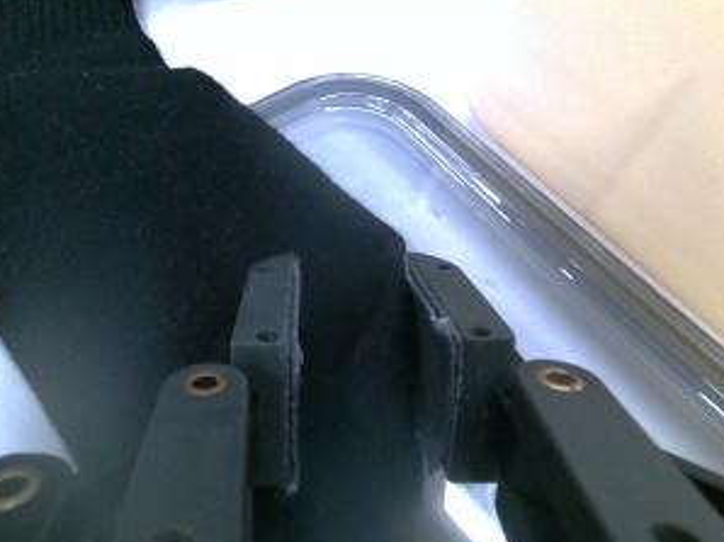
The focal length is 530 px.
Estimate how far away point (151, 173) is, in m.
0.115
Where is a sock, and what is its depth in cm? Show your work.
Location: (100, 188)
Endpoints: (47, 411), (343, 194)
Apparent size = sqrt((343 - 47)**2 + (411 - 194)**2) = 367 px
Real size ~ 7.1 cm
Depth = focal length * real size / apparent size = 530 * 7.1 / 367 = 10.3 cm
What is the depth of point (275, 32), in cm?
16.9
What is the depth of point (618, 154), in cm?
11.1
